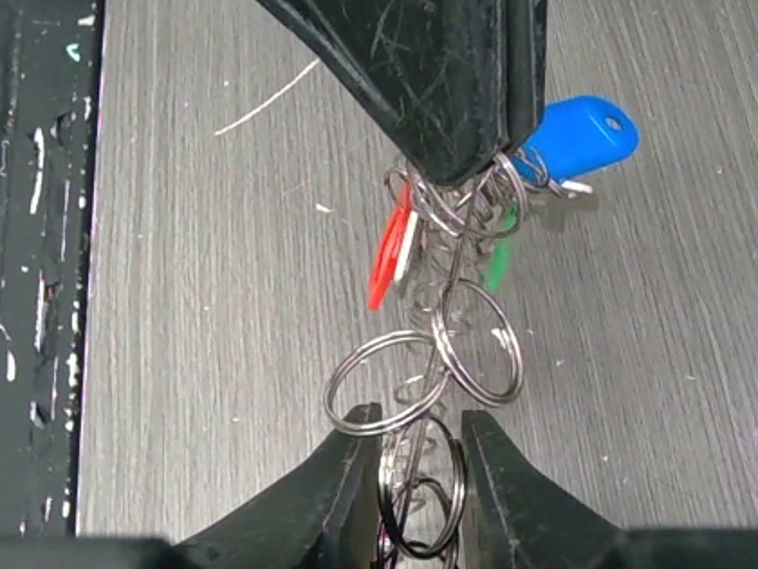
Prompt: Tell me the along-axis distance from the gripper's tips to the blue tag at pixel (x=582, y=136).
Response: 7.4cm.

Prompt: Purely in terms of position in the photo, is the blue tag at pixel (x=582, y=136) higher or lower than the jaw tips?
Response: Higher.

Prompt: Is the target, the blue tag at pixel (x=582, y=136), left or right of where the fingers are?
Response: Right.

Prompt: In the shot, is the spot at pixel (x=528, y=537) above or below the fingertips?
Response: Below.

